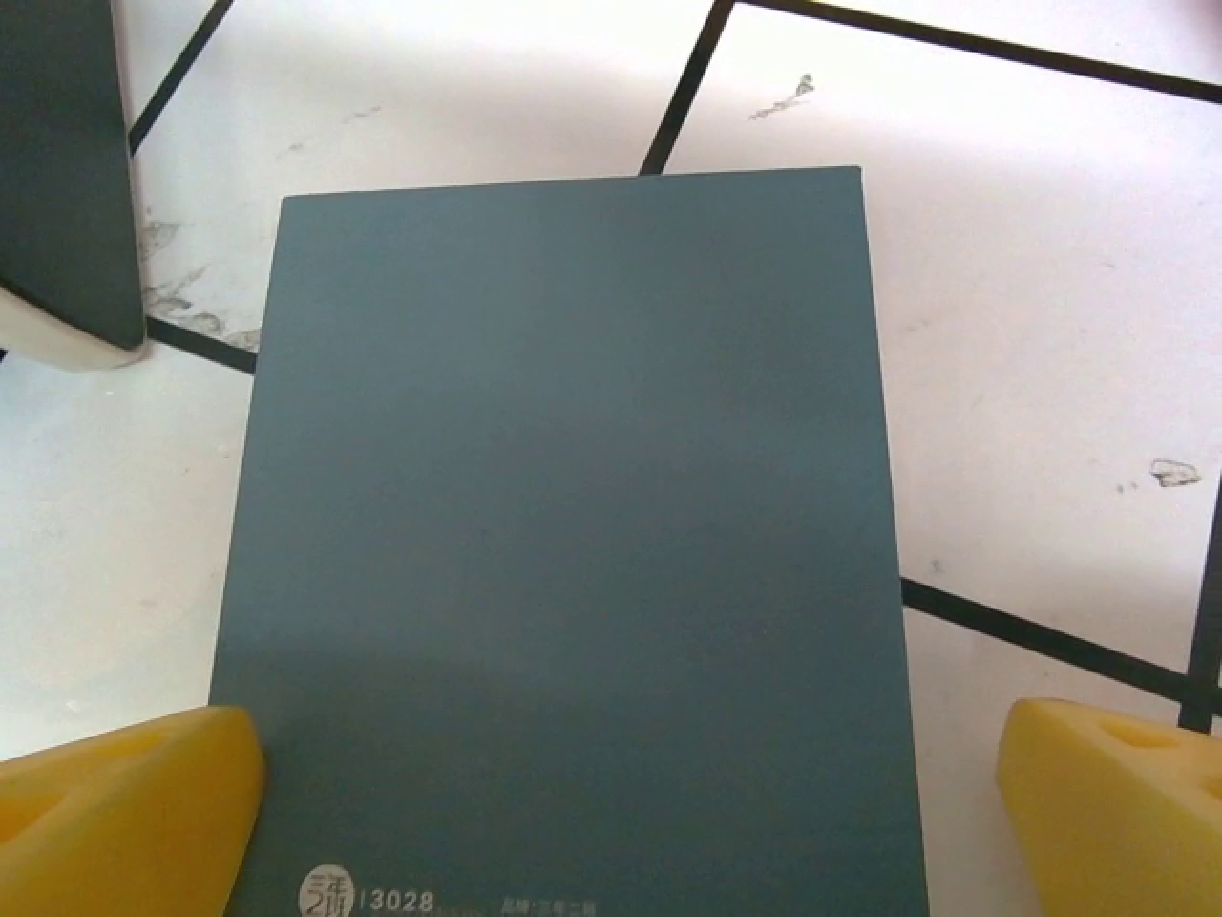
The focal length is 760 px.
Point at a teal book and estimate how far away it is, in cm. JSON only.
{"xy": [562, 640], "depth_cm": 9.7}
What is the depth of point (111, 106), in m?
0.140
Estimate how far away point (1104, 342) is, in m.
0.115
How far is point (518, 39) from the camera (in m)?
0.145
